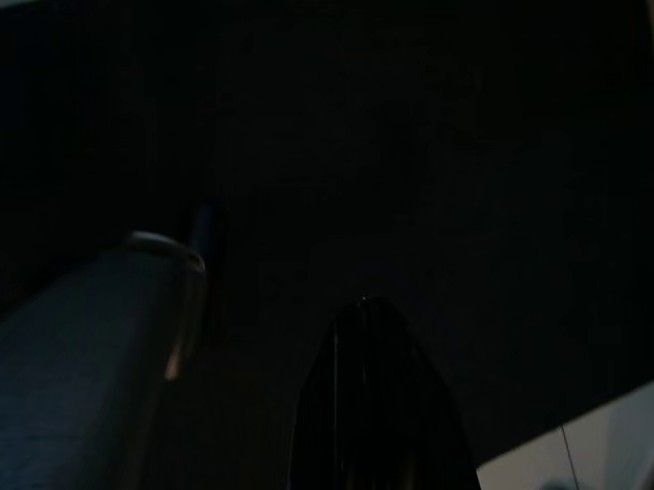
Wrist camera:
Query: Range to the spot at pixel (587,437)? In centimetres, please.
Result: Its depth is about 82.3 cm.
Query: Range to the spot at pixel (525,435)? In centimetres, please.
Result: Its depth is about 80.1 cm.
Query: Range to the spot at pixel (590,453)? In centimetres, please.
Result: Its depth is about 82.4 cm.
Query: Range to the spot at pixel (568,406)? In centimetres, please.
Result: Its depth is about 81.1 cm.
